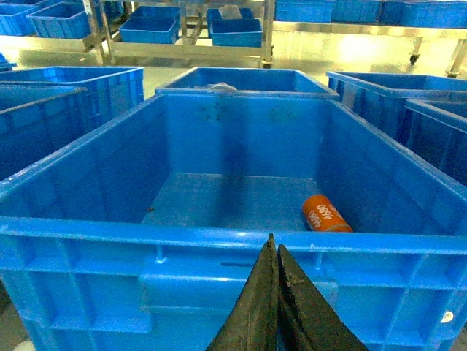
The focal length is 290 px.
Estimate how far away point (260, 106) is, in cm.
52.6
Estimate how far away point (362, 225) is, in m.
0.346
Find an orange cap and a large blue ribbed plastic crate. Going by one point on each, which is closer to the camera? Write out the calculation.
Orange cap: pixel (322, 215), depth ≈ 40.1 cm
Large blue ribbed plastic crate: pixel (253, 82), depth ≈ 95.2 cm
Compare the depths: 40.1 < 95.2
Closer to the camera: orange cap
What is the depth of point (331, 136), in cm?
49.5
